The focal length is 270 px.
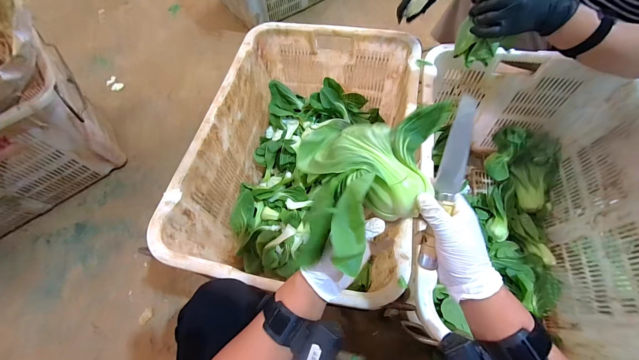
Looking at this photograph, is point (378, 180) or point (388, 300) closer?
point (378, 180)

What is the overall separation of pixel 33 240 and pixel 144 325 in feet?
1.59

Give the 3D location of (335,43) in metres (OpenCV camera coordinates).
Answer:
(0.071, -0.613, 1.219)

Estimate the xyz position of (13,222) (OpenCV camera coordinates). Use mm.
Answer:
(-957, 133, 845)

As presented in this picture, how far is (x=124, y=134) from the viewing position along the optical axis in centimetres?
100.2

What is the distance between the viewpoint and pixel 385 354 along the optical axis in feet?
2.26

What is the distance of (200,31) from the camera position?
4.188 feet

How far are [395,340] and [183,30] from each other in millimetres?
1542

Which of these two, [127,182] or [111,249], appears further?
[127,182]

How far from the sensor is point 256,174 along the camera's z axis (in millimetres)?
893

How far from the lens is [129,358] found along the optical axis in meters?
0.69

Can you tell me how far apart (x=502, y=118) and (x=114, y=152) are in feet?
4.13

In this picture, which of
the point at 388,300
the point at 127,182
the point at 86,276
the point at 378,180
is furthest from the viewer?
the point at 127,182

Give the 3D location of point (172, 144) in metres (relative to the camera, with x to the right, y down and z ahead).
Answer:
(-0.569, -0.137, 1.045)

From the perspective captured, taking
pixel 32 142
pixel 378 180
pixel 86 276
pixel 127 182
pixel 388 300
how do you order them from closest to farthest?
pixel 378 180 → pixel 388 300 → pixel 32 142 → pixel 86 276 → pixel 127 182

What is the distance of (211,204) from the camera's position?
2.151 ft

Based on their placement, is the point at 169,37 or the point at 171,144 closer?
the point at 171,144

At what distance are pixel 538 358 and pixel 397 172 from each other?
0.693ft

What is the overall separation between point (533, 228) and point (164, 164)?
1205mm

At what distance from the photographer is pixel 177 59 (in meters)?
1.24

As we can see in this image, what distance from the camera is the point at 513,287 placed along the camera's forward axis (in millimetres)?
649

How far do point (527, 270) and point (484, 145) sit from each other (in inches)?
16.12

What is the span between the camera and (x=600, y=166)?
64.2cm
